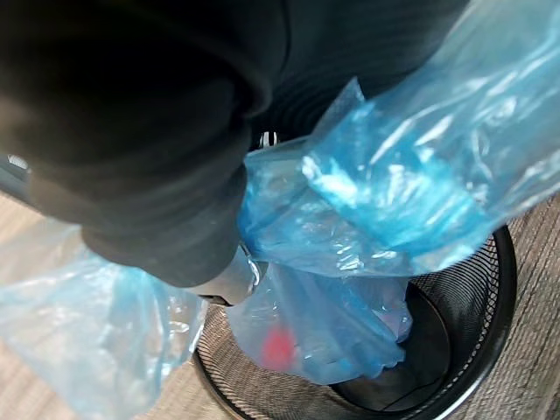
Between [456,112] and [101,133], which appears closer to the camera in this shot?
[101,133]

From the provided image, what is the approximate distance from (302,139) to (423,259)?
6.8 cm

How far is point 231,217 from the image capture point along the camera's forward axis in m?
0.088

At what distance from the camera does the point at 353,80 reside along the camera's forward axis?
80 millimetres

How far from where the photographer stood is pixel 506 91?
8.5 centimetres

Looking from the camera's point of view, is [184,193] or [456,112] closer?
[184,193]

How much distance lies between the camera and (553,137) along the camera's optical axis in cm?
8.6

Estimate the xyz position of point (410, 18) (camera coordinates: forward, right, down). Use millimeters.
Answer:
(63, 33, -48)

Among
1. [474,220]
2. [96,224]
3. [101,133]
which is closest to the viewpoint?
[101,133]

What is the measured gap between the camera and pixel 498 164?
0.089 meters

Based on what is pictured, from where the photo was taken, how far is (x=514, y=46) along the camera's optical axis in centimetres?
8.1

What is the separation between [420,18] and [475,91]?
0.038 meters

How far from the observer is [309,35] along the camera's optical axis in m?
0.062

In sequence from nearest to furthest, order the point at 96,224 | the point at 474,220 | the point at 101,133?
the point at 101,133 < the point at 96,224 < the point at 474,220

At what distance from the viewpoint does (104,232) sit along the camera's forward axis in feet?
0.244

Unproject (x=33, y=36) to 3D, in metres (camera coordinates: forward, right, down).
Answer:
(0.039, -0.036, -0.028)

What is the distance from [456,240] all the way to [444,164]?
0.031 meters

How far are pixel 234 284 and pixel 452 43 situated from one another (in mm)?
116

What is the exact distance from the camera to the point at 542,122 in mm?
86

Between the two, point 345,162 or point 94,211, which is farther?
point 345,162

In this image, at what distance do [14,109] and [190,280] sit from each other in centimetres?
6.9

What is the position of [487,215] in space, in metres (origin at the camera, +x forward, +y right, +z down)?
(0.095, 0.077, -0.002)

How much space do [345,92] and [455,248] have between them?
7.3 centimetres
